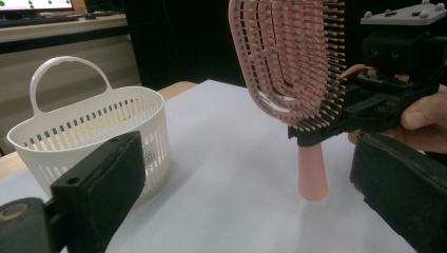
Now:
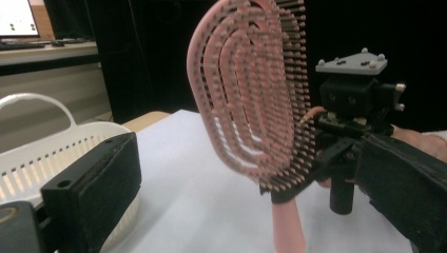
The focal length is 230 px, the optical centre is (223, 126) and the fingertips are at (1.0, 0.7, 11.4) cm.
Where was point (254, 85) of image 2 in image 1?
[289, 32]
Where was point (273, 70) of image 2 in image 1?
[310, 18]
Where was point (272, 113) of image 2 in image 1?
[306, 60]
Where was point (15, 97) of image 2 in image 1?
[58, 59]
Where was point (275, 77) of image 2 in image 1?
[312, 25]
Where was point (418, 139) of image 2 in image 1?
out of view
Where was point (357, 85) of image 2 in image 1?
[404, 38]
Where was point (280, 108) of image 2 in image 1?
[314, 55]
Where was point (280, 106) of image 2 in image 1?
[314, 54]
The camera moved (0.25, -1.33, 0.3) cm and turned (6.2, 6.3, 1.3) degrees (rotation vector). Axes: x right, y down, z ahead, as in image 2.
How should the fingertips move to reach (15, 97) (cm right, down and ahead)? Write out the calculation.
In image 1: (58, 59)
Lens distortion: small
With the camera's turn undone = (58, 59) rotated by (-6.2, -6.3, -1.3) degrees = (20, 85)
Shift in y = 85 - 97 = -12 px
Pixels from centre = 85 - 126 = -41 px
Depth = (focal length · move down - pixels from centre · move ahead) / shift = (230 · (-1.33) - (-41) · 0.3) / (-12) = (-305.9 - (-12.3)) / (-12) = -293.6 / (-12) = 24.5 cm
Right of the camera ≈ -22.5 cm
Down from the camera ≈ -3.1 cm
From the fingertips = (right, down, depth) - fingertips = (-22.5, -3.1, 24.5) - (1.0, 0.7, 11.4) = (-23.5, -3.8, 13.1) cm
Is that point where the fingertips would close? no
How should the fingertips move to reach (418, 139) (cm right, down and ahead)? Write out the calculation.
In image 1: out of view, so can't triangulate
Depth ≈ 21.0 cm
Right of the camera ≈ 18.0 cm
Down from the camera ≈ 1.2 cm
From the fingertips = (right, down, depth) - fingertips = (18.0, 1.2, 21.0) - (1.0, 0.7, 11.4) = (17.0, 0.5, 9.6) cm
Is that point where the fingertips would close? no
